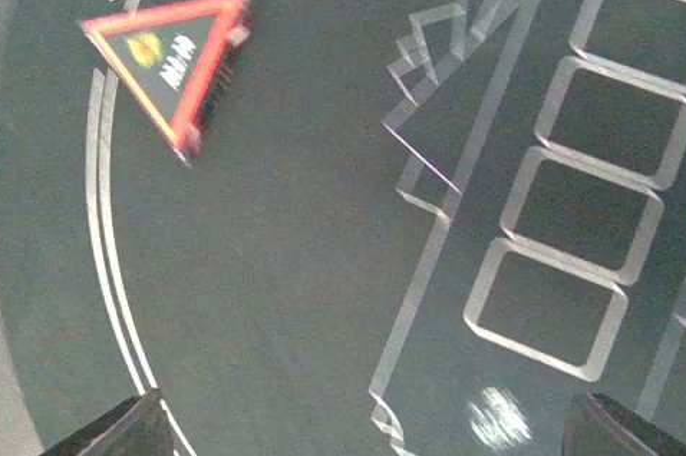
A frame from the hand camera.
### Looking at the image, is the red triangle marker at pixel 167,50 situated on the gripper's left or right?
Left.

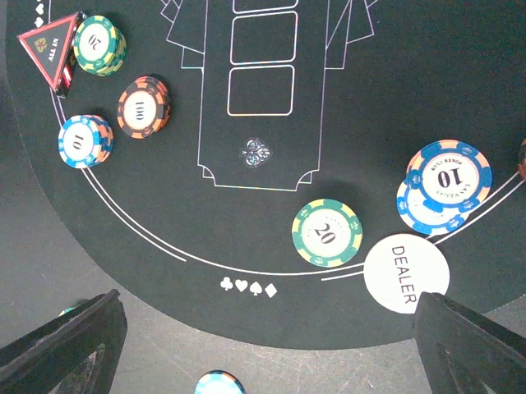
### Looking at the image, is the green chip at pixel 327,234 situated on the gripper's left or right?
Right.

